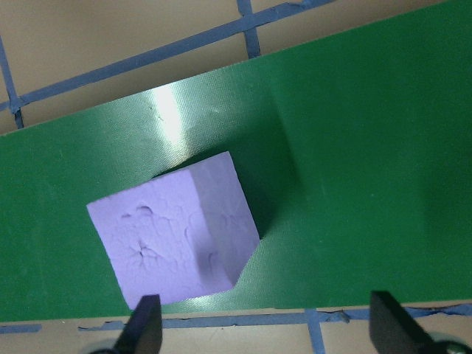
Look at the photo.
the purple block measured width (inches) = 3.3
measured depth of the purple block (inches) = 6.3
